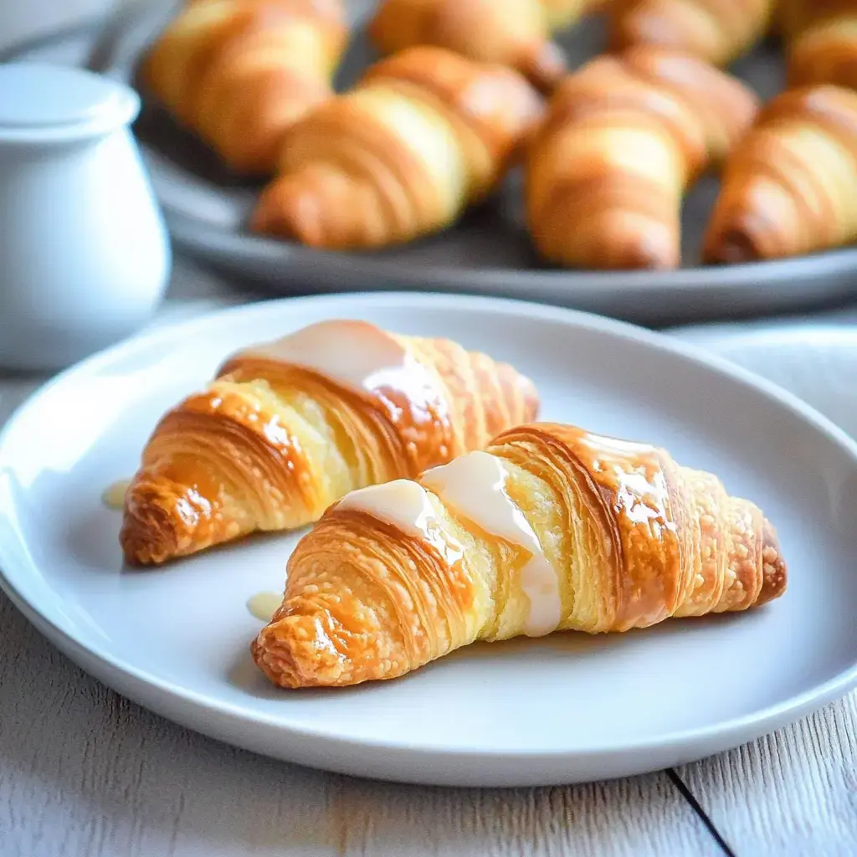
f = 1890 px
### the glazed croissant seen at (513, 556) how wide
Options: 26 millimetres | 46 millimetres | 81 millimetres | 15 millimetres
46 millimetres

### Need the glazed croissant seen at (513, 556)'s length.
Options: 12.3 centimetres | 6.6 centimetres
12.3 centimetres

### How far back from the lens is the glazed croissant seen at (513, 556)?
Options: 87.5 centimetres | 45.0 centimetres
45.0 centimetres

